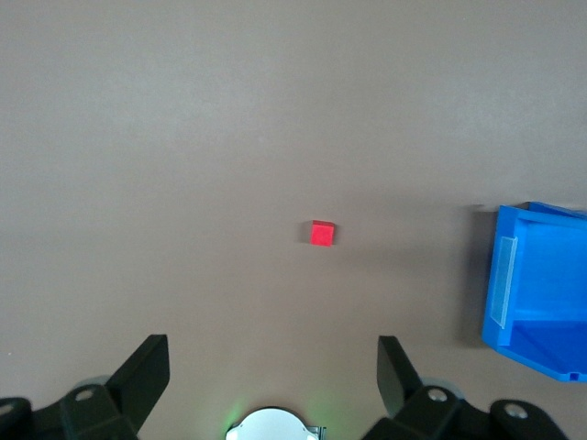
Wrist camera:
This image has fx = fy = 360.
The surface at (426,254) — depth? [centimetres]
~62.7cm
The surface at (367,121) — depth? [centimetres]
~58.4cm
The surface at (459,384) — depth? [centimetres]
~68.0cm
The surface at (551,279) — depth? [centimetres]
~61.7cm
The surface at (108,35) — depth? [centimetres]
~57.0cm
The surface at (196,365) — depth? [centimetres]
~69.3cm
